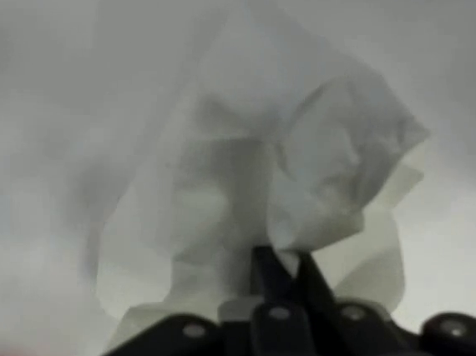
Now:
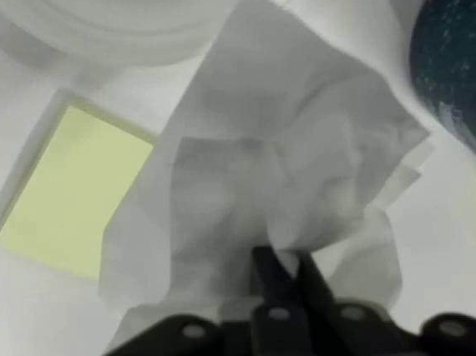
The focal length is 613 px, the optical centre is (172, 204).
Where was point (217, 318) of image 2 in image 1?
moved
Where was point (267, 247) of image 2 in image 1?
moved
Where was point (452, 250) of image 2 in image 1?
out of view
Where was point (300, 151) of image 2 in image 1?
moved
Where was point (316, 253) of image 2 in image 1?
moved
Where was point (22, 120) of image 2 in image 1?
out of view
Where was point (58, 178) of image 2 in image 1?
out of view
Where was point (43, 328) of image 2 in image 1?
out of view
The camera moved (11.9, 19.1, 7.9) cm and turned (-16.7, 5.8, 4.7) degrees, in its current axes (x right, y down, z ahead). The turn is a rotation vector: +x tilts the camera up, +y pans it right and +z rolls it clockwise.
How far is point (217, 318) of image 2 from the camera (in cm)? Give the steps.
Match in image 1: it moved, so can't triangulate
Depth by eye ≈ 16.0 cm
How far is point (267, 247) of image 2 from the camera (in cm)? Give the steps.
Match in image 1: it moved, so can't triangulate
Depth by eye ≈ 16.3 cm
